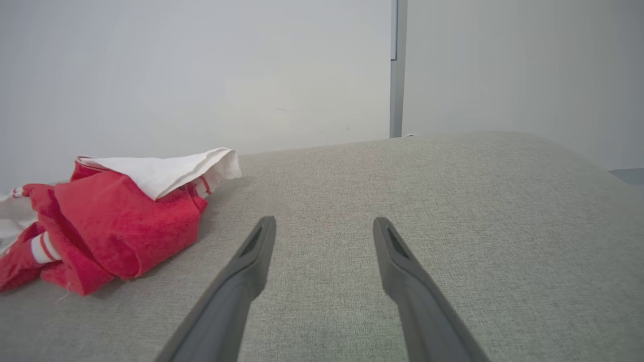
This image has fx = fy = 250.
Of point <483, 329> and point <451, 94>, the one nearer the lens is point <483, 329>.
From the viewpoint of this photo, point <320, 25> is 51 cm away.
The picture puts point <314, 210> at a depth of 26 cm.
Straight-line distance, point <314, 210> to point <451, 98>: 51 cm.
